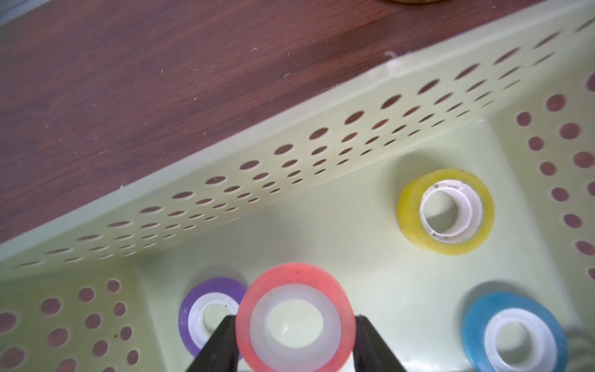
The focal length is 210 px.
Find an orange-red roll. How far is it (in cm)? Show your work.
Pixel: (289, 274)
Edge pixels: (236, 317), (354, 317)
Size in pixels = 354 - 236 = 118 px
Physical size: about 4.6 cm
Distance = focal length * physical size / size in pixels = 210 * 4.6 / 118 = 8.2 cm
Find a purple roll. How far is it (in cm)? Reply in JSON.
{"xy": [213, 287], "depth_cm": 14.5}
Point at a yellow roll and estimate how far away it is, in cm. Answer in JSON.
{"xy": [415, 222], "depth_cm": 13.0}
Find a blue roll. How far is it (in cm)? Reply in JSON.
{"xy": [473, 318], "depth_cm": 13.5}
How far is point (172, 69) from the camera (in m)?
0.176
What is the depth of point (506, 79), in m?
0.099
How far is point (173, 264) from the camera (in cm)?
15.1
